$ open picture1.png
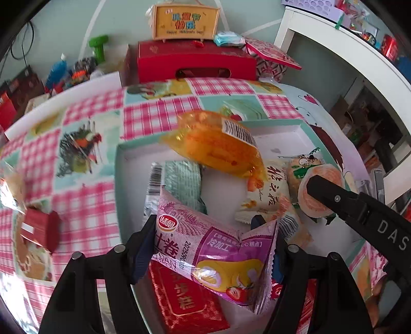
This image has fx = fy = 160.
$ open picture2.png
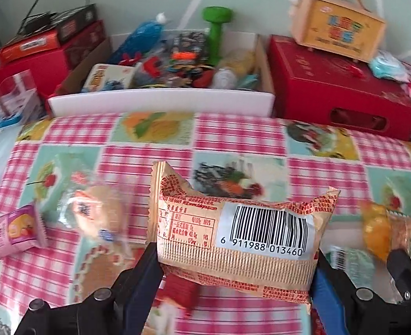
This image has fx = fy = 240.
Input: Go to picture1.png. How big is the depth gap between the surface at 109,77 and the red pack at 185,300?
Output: Looks like 12.3 cm.
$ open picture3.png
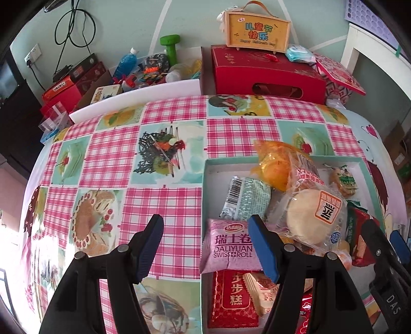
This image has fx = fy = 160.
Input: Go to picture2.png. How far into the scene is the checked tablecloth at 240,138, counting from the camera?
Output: The camera is 32.6 cm from the checked tablecloth at 240,138.
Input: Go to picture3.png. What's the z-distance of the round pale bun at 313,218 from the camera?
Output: That's 11.0 cm.
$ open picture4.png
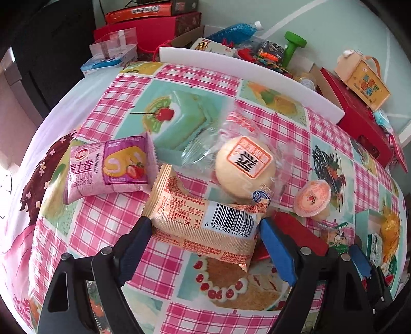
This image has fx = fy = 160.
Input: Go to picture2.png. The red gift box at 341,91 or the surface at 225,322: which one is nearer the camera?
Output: The surface at 225,322 is closer to the camera.
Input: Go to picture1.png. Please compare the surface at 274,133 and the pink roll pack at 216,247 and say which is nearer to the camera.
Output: I'd say the pink roll pack at 216,247.
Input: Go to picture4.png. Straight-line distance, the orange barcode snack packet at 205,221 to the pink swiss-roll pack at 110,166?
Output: Close to 8.9 cm.
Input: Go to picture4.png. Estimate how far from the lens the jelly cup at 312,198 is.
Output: Roughly 14.0 cm from the viewpoint.
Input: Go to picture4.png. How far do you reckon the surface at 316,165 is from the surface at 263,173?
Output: Just about 12.5 cm.
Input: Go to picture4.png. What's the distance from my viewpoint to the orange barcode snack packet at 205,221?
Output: 10.6 cm, roughly.
